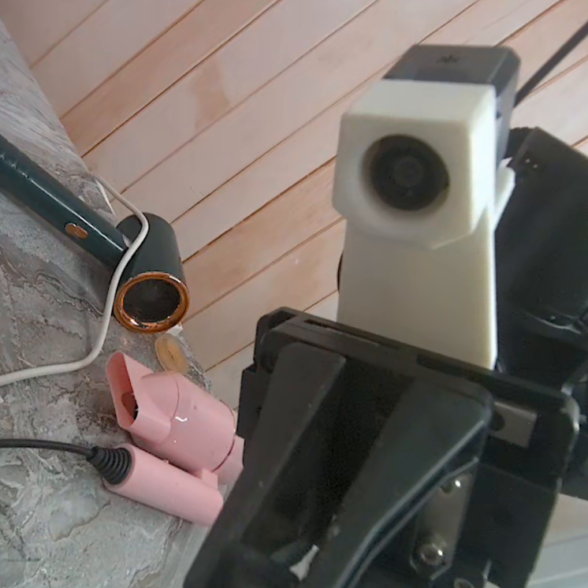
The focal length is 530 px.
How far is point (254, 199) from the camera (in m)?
0.682
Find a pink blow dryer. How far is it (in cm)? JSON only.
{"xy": [169, 474], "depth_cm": 41.0}
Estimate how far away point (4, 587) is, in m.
0.275
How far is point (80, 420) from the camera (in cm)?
39.8
